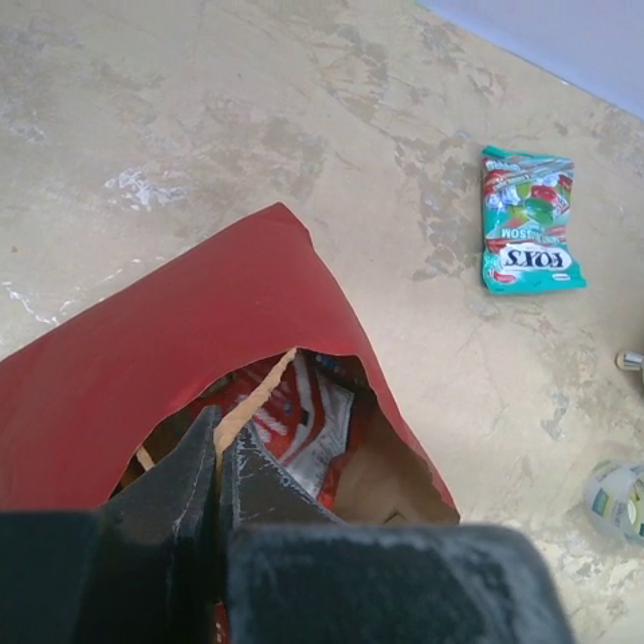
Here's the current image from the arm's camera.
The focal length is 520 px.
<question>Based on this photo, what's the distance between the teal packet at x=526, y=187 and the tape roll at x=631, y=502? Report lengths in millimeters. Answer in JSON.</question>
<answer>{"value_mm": 381}</answer>
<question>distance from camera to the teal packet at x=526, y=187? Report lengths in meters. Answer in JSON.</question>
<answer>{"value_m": 0.599}</answer>
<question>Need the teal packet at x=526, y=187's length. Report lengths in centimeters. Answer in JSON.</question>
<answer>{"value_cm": 16.5}</answer>
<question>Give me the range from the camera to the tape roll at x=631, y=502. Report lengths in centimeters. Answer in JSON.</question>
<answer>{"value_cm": 59.0}</answer>
